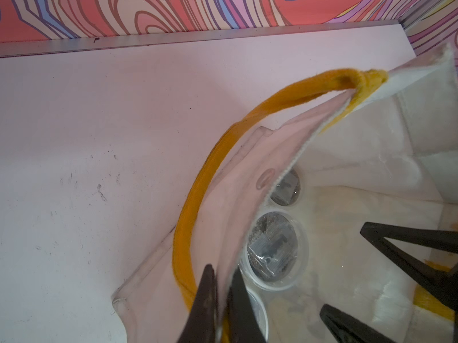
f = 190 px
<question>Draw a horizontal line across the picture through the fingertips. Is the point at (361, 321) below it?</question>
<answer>yes</answer>
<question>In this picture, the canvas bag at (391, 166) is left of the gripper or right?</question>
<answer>right</answer>
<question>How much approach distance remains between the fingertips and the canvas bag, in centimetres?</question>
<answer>about 11.4 cm</answer>
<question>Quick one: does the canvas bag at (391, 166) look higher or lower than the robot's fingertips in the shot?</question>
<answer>higher</answer>
